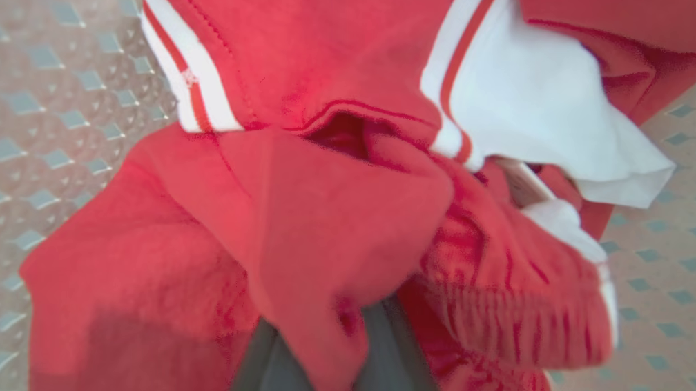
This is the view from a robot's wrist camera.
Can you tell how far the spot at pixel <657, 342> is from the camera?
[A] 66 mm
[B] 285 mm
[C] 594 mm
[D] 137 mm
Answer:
[D] 137 mm
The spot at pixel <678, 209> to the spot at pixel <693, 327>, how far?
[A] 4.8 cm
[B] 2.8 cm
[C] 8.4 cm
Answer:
[A] 4.8 cm
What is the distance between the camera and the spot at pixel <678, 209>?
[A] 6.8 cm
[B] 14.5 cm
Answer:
[B] 14.5 cm
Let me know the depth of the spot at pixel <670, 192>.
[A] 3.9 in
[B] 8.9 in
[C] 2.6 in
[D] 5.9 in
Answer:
[D] 5.9 in
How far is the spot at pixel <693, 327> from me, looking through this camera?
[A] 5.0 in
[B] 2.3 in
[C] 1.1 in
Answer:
[A] 5.0 in
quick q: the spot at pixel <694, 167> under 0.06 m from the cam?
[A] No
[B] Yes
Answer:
[A] No
